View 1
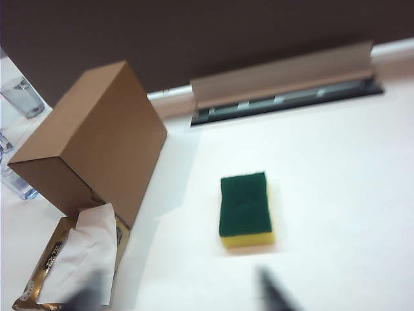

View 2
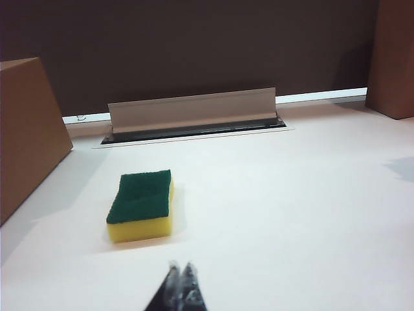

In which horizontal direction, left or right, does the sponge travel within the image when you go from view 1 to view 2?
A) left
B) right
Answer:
A)
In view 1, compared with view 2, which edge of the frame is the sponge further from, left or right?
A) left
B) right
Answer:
A)
